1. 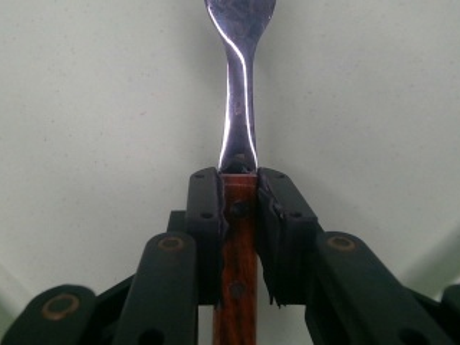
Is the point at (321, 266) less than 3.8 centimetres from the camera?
Nope

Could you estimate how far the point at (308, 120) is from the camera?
12.6 centimetres

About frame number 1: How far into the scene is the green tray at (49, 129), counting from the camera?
12.5 centimetres

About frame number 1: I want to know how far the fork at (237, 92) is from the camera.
8.9 centimetres

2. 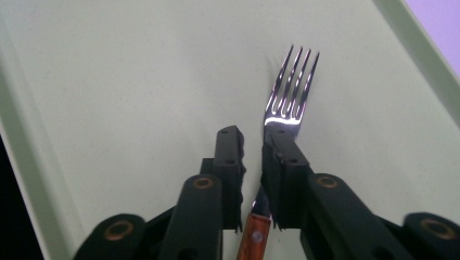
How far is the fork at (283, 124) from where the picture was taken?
15.6 centimetres

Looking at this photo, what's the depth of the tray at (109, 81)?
15.6 centimetres

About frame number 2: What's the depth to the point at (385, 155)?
15.5 centimetres

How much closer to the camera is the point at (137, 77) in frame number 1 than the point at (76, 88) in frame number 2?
3.0 centimetres

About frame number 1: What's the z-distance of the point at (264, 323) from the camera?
13.0 centimetres

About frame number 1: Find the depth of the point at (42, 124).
12.5 centimetres

